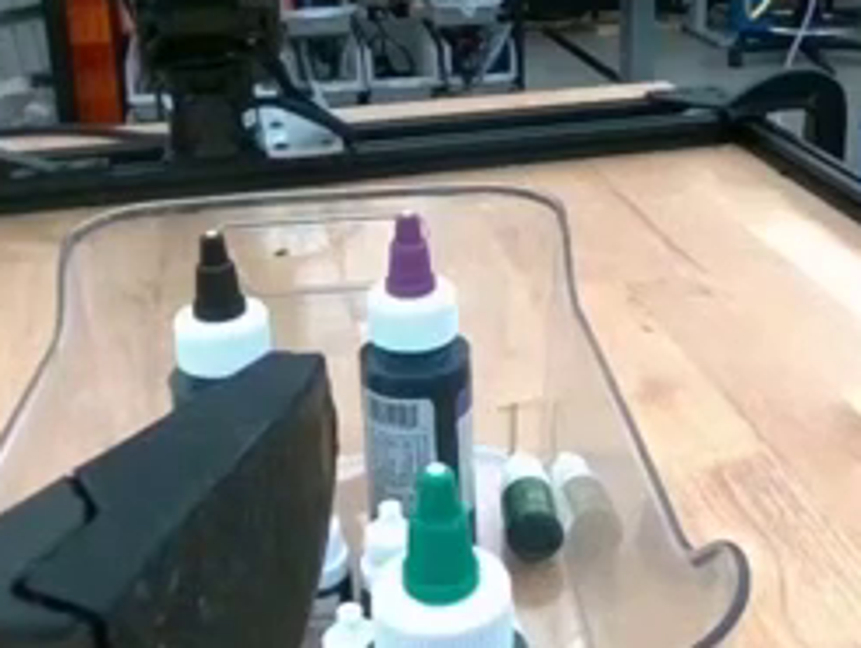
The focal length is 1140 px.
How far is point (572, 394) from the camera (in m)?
0.474
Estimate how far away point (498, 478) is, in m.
0.417
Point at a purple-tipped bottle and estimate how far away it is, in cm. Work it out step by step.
Location: (418, 383)
Opposite edges: (361, 373), (470, 370)
Size in the image = √((470 - 361)² + (373 - 370)²) = 109 px
Physical size ≈ 2.7 cm
Distance from the camera = focal length · physical size / size in the image = 1140 · 2.7 / 109 = 28.2 cm
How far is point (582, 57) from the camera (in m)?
2.938
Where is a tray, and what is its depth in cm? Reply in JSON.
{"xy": [628, 611], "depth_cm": 35.5}
